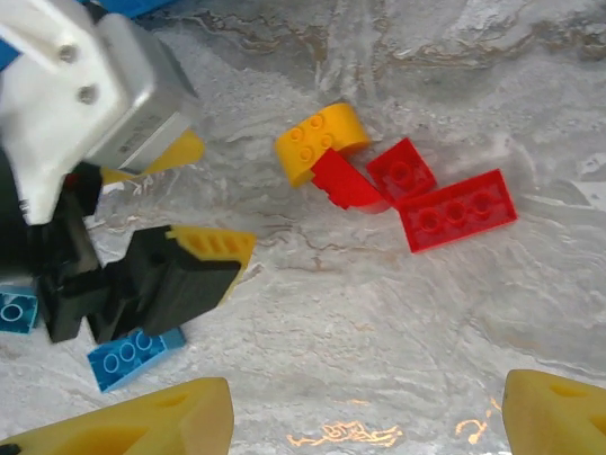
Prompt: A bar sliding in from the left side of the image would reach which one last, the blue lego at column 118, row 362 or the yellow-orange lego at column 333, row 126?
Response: the yellow-orange lego

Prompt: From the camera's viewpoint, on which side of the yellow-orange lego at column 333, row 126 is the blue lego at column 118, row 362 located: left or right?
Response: left

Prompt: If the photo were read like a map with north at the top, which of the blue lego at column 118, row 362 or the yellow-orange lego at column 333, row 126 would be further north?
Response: the yellow-orange lego

